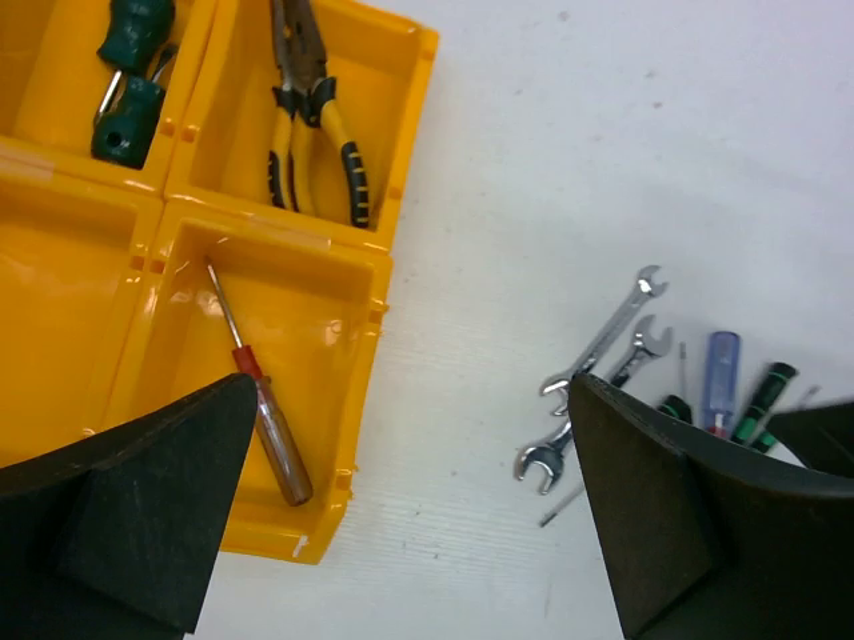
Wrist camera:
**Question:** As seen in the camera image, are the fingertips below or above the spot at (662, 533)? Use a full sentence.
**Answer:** In the camera image, the fingertips are above the spot at (662, 533).

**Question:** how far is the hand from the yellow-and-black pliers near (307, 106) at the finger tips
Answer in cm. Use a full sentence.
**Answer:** The gap between the jaw tips and the yellow-and-black pliers near (307, 106) is about 22.9 cm.

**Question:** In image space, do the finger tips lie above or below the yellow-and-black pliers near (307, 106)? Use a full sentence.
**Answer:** The finger tips appear below the yellow-and-black pliers near (307, 106) in the image.

